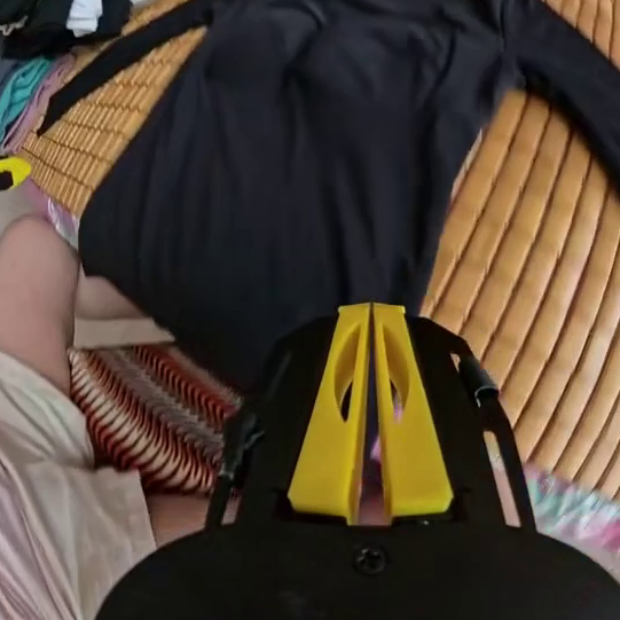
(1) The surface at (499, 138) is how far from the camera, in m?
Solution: 0.257
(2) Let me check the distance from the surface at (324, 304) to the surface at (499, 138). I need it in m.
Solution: 0.243
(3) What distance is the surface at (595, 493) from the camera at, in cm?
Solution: 19.8
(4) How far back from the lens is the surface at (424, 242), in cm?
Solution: 26.9
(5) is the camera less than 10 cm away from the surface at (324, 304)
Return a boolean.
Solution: false
